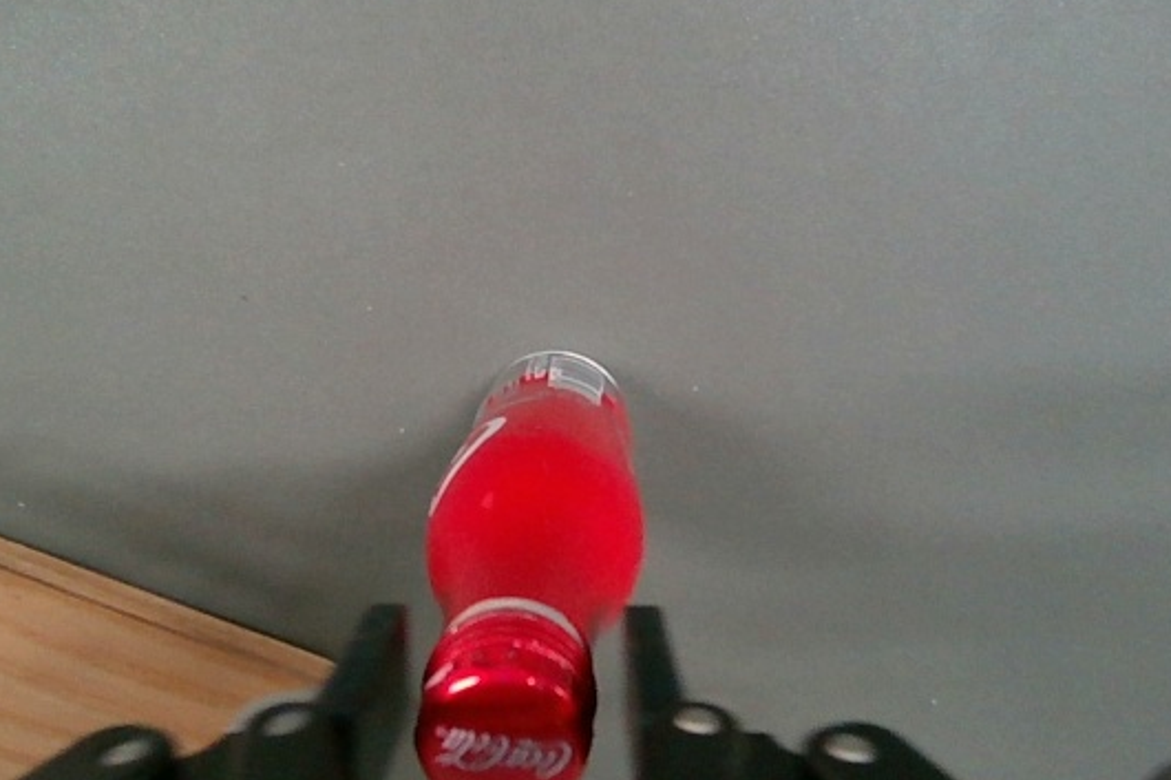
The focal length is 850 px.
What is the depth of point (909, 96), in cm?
28.5
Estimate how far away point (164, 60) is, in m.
0.29
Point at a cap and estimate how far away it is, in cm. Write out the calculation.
Position in the image: (504, 732)
Endpoints: (422, 701), (591, 727)
Span in pixels = sqrt((591 - 422)^2 + (727 - 701)^2) = 171 px
Actual span ≈ 2.6 cm
Distance = focal length * actual span / span in pixels = 850 * 2.6 / 171 = 12.9 cm
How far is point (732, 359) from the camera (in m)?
0.30
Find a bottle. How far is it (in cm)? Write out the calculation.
Position in the image: (533, 513)
Endpoints: (431, 579), (629, 591)
Span in pixels = sqrt((629 - 431)^2 + (591 - 579)^2) = 198 px
Actual span ≈ 4.3 cm
Distance = focal length * actual span / span in pixels = 850 * 4.3 / 198 = 18.5 cm
